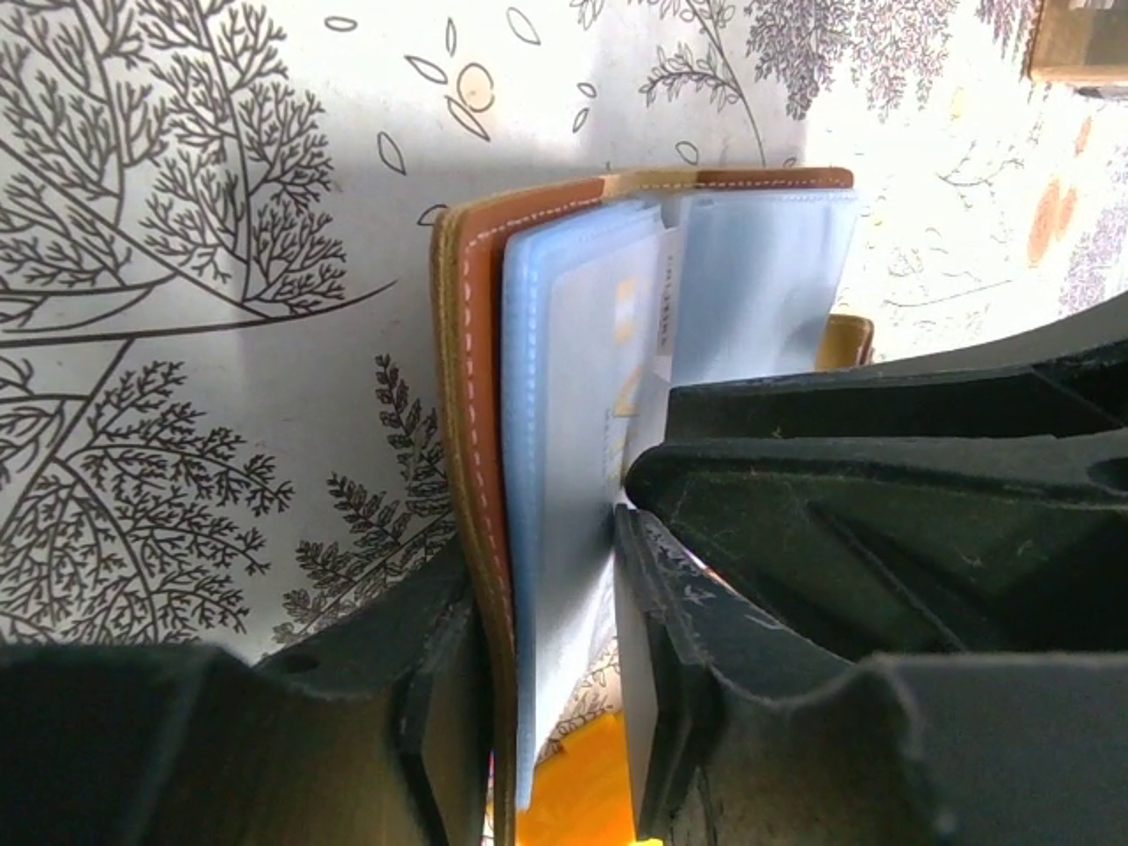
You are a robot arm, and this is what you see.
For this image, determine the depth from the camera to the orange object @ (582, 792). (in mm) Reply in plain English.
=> It's roughly 180 mm from the lens.
